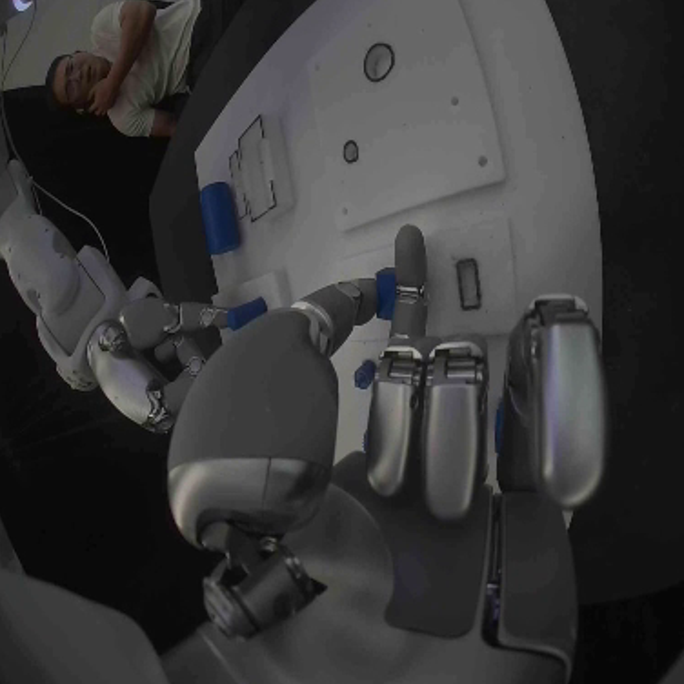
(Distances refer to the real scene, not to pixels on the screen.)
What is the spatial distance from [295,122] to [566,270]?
20.0 centimetres

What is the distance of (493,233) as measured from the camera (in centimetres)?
10.4

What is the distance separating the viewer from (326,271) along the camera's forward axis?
0.599 feet

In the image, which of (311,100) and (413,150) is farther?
(311,100)

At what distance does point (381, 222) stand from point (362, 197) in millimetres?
17

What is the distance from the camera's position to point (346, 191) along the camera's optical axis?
148mm

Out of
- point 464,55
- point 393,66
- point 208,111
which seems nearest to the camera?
point 464,55

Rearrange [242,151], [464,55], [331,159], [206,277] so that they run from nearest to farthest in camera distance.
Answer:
[464,55], [331,159], [242,151], [206,277]

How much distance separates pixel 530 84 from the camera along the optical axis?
0.240 ft

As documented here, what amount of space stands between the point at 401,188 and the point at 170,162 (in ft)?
1.452

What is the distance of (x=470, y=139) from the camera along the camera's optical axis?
96 mm

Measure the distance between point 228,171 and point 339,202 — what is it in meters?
0.158

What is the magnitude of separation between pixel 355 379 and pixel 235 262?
6.89 inches

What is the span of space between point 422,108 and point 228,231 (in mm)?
197

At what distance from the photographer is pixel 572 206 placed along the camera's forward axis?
3.18 inches

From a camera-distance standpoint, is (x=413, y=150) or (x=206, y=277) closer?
(x=413, y=150)

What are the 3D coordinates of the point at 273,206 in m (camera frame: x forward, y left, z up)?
(0.173, 0.053, 0.081)

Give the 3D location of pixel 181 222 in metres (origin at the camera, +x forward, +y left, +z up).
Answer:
(0.343, 0.267, 0.149)

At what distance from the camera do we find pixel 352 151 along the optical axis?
137 millimetres

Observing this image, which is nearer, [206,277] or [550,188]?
[550,188]

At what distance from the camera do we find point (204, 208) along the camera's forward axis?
0.707ft

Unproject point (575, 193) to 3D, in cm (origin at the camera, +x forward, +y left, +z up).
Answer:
(7.8, -11.3, 5.5)

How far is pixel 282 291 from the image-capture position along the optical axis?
0.208 meters
